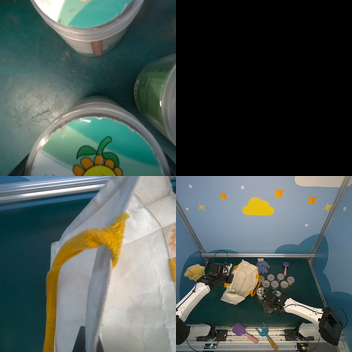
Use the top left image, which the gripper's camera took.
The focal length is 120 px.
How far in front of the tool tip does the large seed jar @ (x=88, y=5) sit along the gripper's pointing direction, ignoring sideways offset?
roughly 27mm

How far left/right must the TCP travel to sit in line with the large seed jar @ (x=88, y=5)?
5mm left

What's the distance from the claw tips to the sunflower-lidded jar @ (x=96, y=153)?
roughly 39mm

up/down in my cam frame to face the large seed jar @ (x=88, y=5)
up

